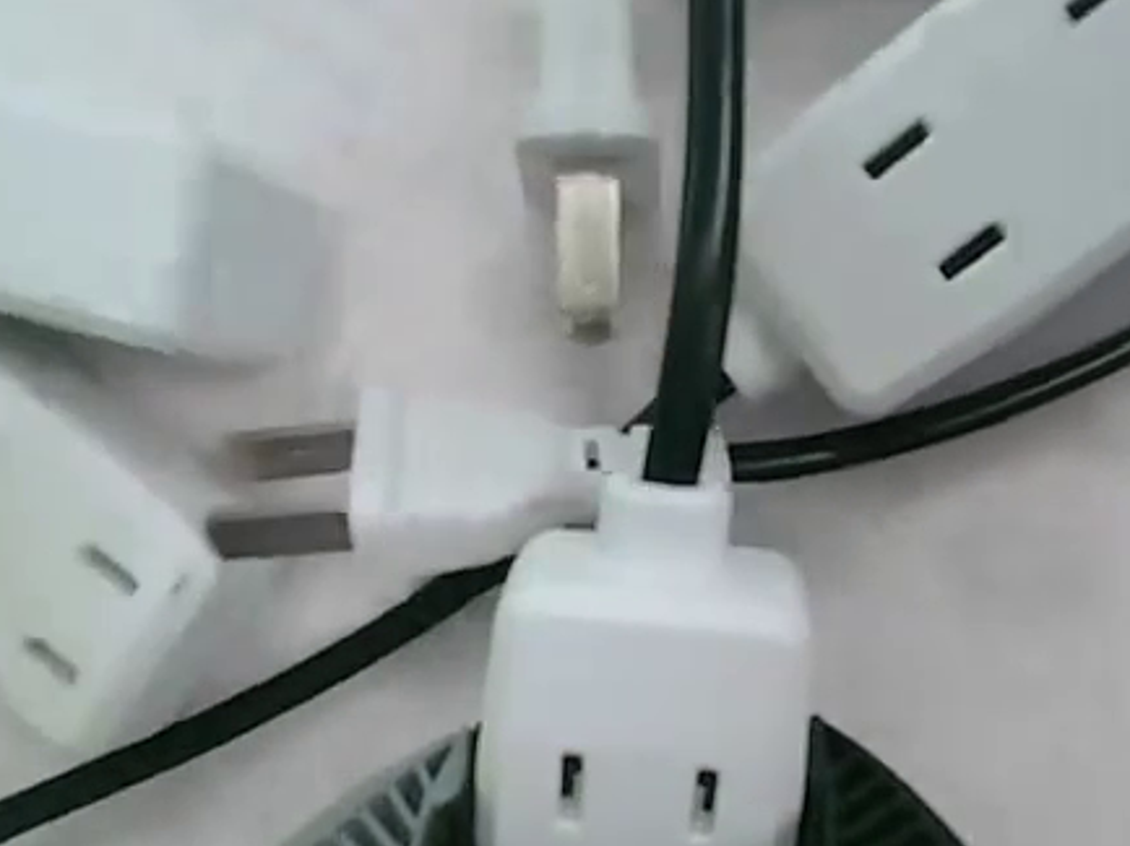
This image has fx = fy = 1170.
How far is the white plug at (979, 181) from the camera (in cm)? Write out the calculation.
Actual size ~ 2.8 cm
Edges: (884, 53), (1065, 295)
Apparent size = sqrt((1065 - 884)**2 + (295 - 53)**2) = 302 px
Depth = focal length * actual size / apparent size = 1170 * 2.8 / 302 = 10.8 cm
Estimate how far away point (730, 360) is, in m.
0.12
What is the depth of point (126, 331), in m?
0.11
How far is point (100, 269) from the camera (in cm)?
11.0
